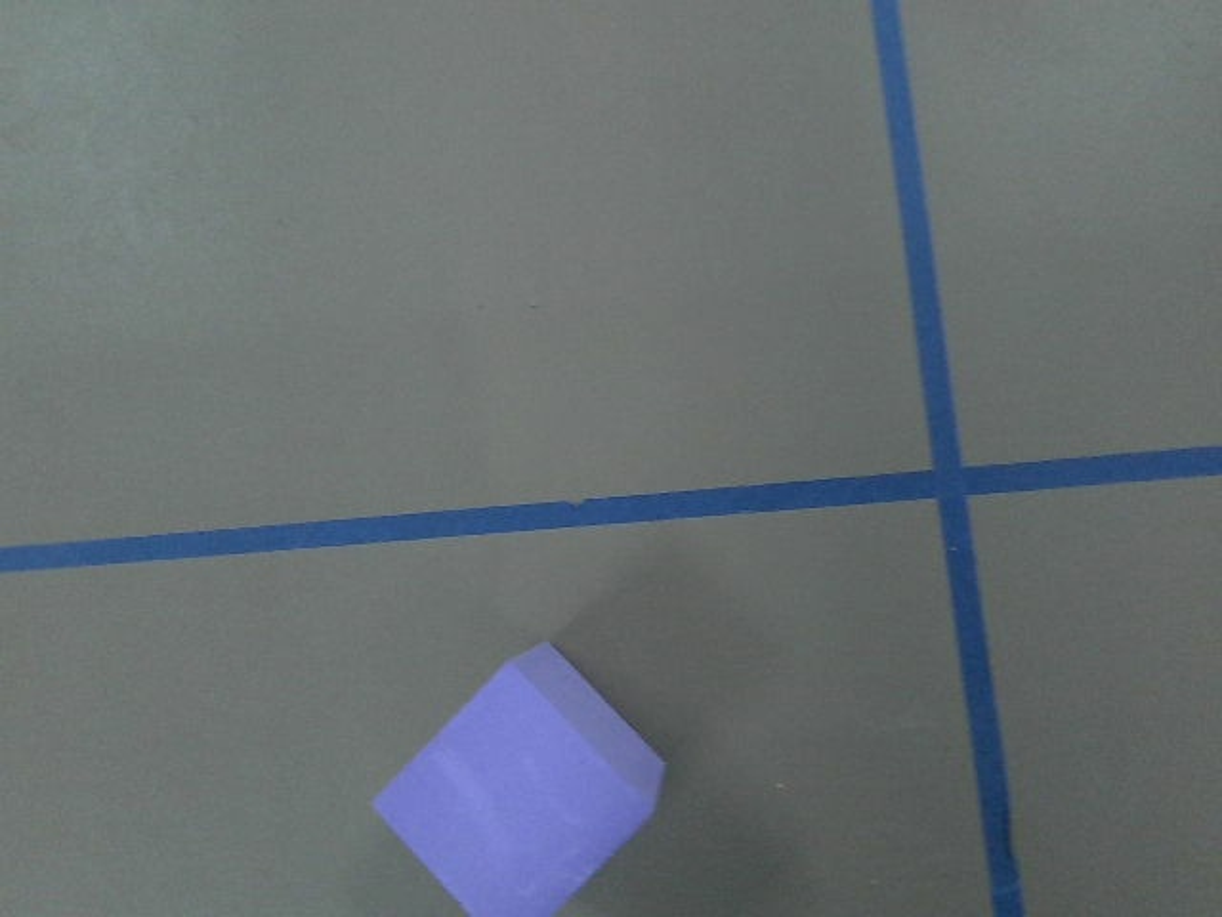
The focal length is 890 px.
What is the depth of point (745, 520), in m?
0.318
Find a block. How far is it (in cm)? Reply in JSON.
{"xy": [537, 782], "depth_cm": 25.8}
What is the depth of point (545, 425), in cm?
33.1
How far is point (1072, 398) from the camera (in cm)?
30.9
